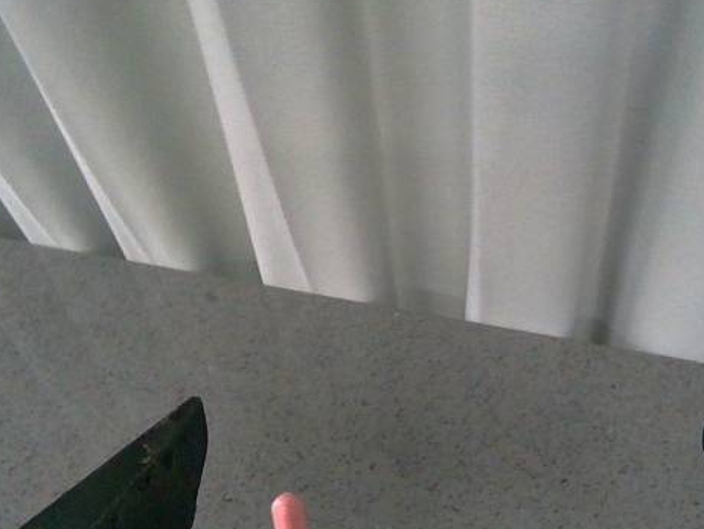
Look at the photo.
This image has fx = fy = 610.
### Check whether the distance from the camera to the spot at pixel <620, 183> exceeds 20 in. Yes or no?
No.

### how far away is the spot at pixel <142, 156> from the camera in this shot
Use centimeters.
I'd estimate 51.1 cm.

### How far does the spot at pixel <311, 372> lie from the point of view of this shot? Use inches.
The camera is 18.5 in from the spot at pixel <311, 372>.

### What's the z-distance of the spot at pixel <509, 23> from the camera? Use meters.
0.312 m or so.

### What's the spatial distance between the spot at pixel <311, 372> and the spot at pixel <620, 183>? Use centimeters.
Looks like 26.6 cm.

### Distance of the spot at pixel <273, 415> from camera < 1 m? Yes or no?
Yes.

